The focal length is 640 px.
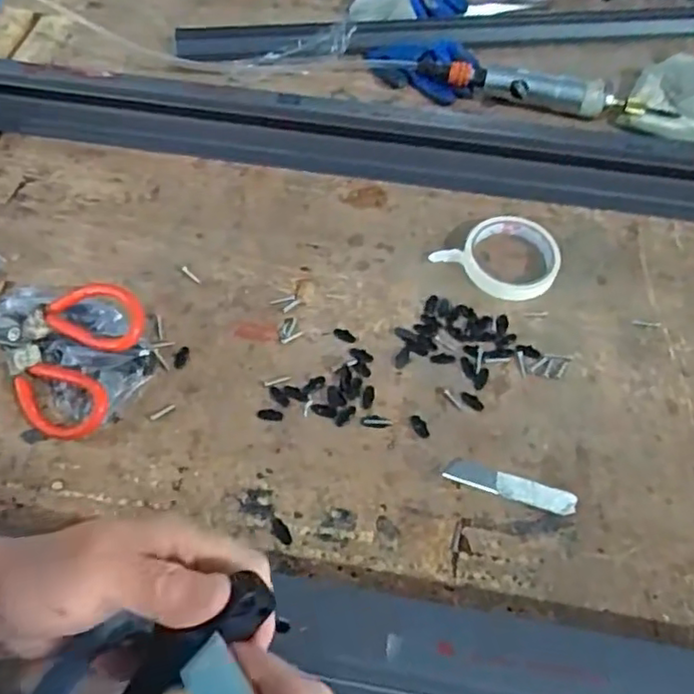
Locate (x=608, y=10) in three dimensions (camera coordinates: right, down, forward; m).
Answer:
(0.348, -0.448, 0.847)

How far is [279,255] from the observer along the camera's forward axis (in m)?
0.635

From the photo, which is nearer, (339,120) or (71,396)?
(71,396)

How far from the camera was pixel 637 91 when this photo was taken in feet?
2.447

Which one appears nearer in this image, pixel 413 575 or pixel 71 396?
pixel 413 575

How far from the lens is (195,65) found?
773mm

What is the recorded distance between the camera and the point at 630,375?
586mm

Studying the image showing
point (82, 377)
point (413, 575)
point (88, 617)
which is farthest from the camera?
point (82, 377)

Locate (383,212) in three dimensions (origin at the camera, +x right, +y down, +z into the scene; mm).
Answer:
(38, -142, 669)

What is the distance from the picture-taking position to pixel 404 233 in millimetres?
652

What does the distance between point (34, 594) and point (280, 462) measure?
278 mm

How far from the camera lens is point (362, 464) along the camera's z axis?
21.10 inches

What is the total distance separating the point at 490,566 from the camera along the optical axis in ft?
1.633

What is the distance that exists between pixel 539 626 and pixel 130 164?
0.599 meters

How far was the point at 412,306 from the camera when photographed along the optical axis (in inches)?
24.09

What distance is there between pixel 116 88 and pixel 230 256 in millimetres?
230

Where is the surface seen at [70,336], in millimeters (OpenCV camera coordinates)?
(-241, -9, 551)

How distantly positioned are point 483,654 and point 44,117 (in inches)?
27.54

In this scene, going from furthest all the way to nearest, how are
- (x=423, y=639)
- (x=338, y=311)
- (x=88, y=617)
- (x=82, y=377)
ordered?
(x=338, y=311)
(x=82, y=377)
(x=423, y=639)
(x=88, y=617)

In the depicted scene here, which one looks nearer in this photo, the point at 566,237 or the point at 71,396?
the point at 71,396

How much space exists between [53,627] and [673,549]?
0.445 m

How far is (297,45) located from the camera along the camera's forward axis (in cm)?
77.8

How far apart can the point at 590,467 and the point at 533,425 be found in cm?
5.6
